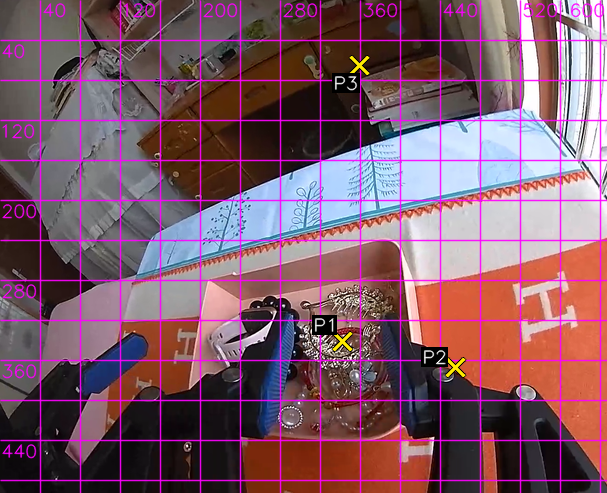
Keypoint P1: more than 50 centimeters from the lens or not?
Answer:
nope
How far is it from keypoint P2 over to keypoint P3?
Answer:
roughly 86.9 centimeters
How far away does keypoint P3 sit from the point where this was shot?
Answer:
roughly 73.5 centimeters
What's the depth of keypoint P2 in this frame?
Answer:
roughly 15.4 centimeters
